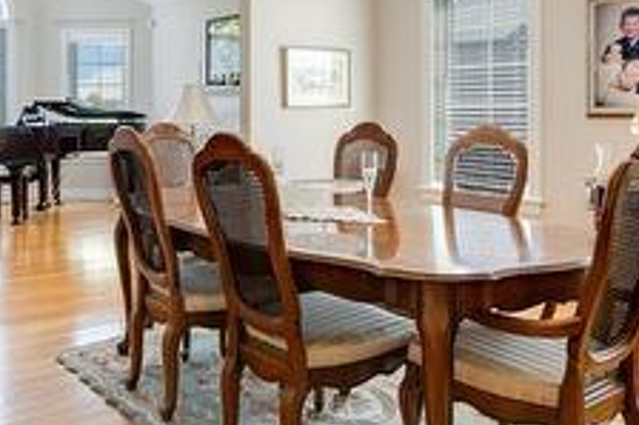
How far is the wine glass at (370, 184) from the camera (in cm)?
359.8
